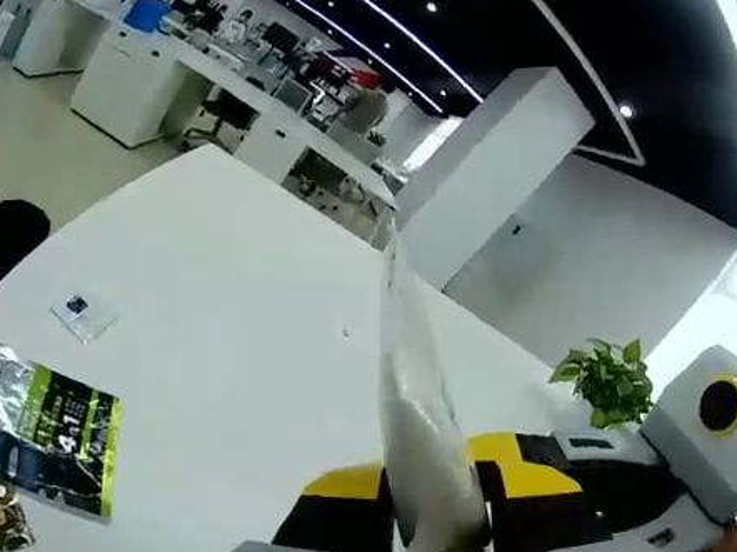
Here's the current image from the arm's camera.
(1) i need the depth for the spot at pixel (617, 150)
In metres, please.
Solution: 2.63
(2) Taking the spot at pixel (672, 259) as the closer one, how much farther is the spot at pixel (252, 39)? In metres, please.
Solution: 2.38
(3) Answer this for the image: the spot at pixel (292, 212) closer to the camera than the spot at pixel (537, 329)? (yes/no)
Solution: yes
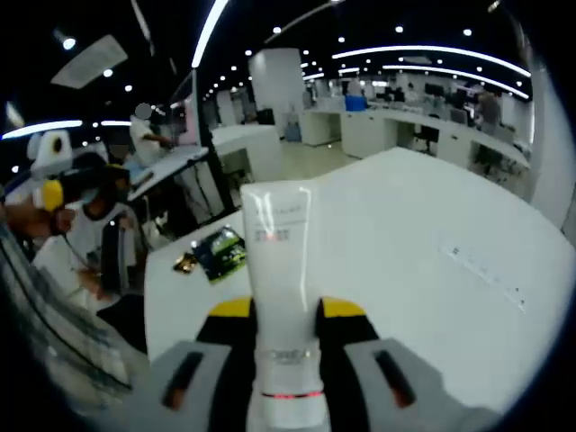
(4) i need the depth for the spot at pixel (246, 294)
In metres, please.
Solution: 0.30
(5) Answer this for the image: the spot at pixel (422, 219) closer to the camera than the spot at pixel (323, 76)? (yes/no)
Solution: yes
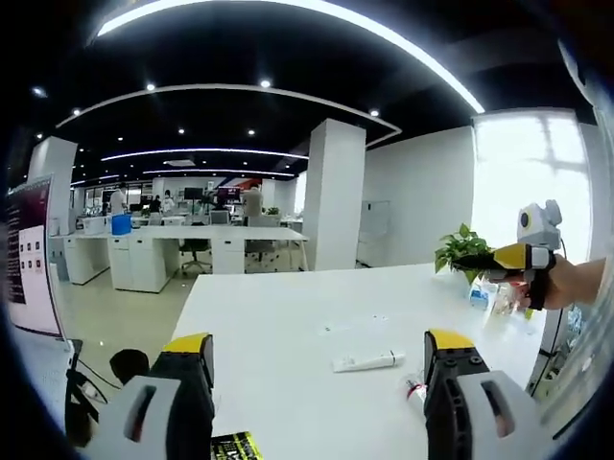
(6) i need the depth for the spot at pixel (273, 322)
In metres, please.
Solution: 0.62
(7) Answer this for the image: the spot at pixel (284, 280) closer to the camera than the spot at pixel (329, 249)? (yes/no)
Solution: yes
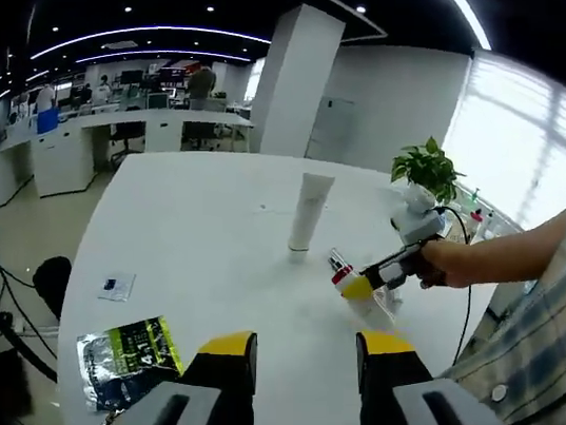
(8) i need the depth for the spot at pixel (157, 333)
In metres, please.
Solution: 0.24
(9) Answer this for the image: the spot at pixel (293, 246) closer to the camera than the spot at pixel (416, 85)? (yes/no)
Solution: yes
